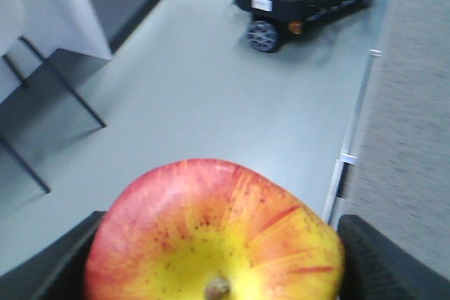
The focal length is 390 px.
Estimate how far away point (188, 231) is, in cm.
9.5
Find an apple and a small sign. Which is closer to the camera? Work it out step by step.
Apple: at (208, 254), depth ≈ 9.4 cm
Small sign: at (258, 3), depth ≈ 174.7 cm
Comparison: 9.4 < 174.7
Closer to the camera: apple
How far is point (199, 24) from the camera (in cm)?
204.9
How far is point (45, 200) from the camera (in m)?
1.410
